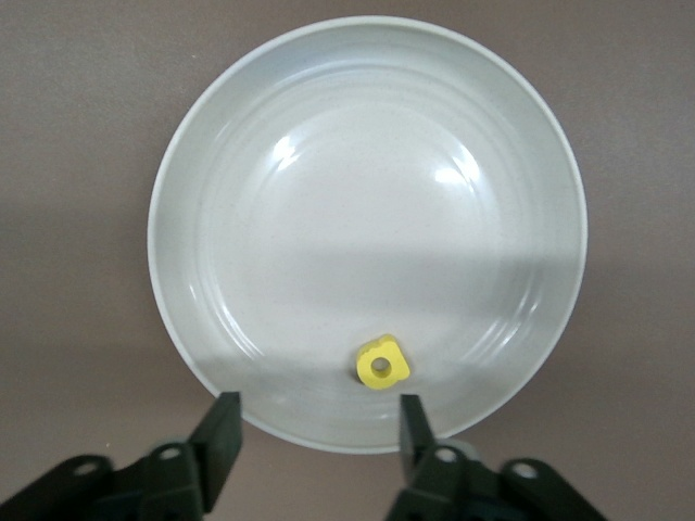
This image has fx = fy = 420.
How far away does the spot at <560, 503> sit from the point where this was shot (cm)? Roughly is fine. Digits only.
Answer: 9
